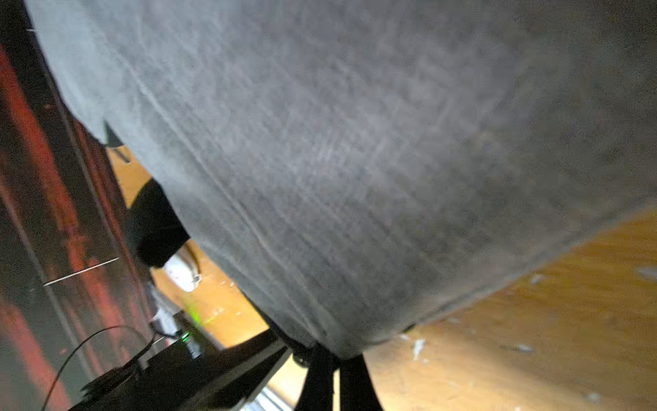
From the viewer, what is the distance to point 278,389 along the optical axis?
235 millimetres

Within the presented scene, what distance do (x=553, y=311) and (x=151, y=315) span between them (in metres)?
0.82

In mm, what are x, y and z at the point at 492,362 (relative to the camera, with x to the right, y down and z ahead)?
(60, 54, 84)

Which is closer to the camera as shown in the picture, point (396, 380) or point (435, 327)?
point (435, 327)

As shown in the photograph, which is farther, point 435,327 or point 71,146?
point 71,146

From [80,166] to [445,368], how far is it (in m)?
0.75

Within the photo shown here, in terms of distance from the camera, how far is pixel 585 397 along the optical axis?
0.07 meters

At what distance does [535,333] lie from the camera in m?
0.07

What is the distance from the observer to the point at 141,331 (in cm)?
61.2

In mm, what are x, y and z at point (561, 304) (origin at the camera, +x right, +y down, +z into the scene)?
(70, 28, 69)

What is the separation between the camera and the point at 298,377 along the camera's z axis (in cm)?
19.9

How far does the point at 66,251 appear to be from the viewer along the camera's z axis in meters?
0.51

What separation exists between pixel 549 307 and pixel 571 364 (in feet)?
0.06

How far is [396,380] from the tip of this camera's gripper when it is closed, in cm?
5.3

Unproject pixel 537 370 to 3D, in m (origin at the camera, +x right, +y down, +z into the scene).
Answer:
(0.069, 0.051, 0.076)

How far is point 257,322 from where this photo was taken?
22.4 cm

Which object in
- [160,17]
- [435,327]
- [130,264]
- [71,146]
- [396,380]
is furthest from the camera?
[130,264]

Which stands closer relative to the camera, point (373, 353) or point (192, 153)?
point (192, 153)

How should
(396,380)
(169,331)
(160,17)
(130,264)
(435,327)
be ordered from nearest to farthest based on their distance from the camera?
(160,17) → (435,327) → (396,380) → (169,331) → (130,264)

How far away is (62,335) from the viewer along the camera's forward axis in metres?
0.51

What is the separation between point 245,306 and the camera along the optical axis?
23.2cm

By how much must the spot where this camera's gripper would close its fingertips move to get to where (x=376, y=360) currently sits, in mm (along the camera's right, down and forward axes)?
(25, 27, 28)

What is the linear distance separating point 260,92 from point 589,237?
9.4 cm

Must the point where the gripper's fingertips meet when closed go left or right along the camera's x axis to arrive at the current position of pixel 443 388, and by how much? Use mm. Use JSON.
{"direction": "right", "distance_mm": 50}

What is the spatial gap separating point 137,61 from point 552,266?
139 millimetres

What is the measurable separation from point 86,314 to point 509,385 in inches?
31.14

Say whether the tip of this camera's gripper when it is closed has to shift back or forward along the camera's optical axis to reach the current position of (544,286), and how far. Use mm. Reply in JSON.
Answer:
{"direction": "back", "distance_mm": 25}
